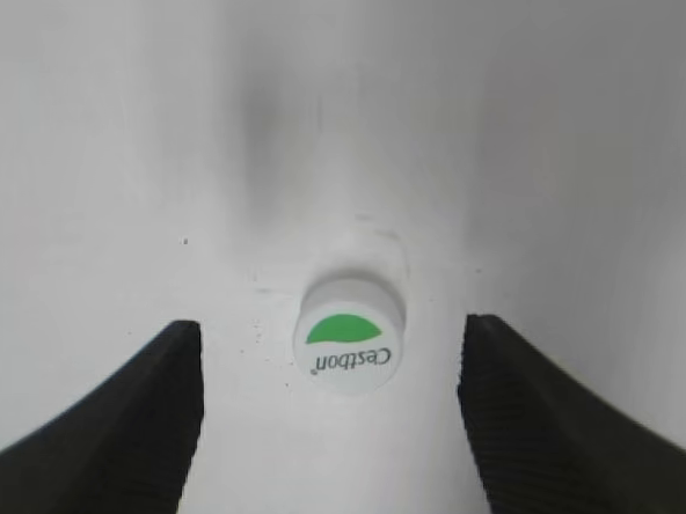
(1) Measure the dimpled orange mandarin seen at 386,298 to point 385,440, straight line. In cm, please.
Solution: no dimpled orange mandarin in view
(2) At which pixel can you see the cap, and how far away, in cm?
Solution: 348,343, 15.6 cm
